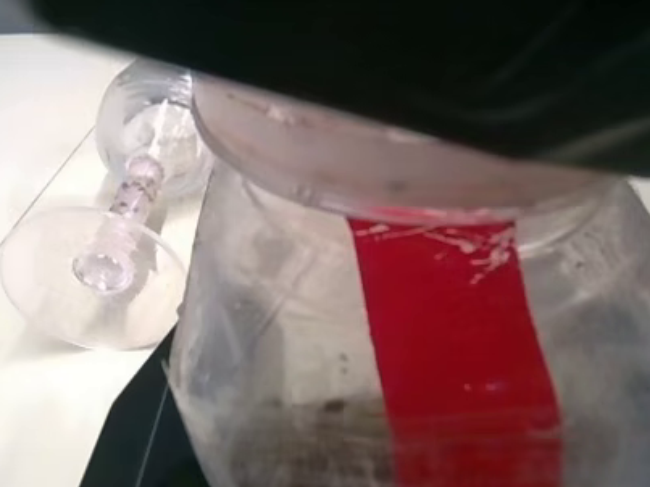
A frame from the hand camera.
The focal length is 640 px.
the depth at the spot at (520, 144)? Don't use digits.
Three inches
Next, the distance between the spot at (565, 94) and the spot at (7, 337). Don't use digits.
Eleven inches
Which would the camera see as farther away: the spot at (431, 104) or the spot at (21, 195)?
The spot at (21, 195)
Looking at this photo, what's the depth of the spot at (7, 337)? Don't use digits.
Eleven inches
The spot at (565, 94) is it farther from camera than the spot at (125, 268)?
No
Calculate the distance from the spot at (125, 268) to the spot at (21, 195). Don't use digits.
Six inches
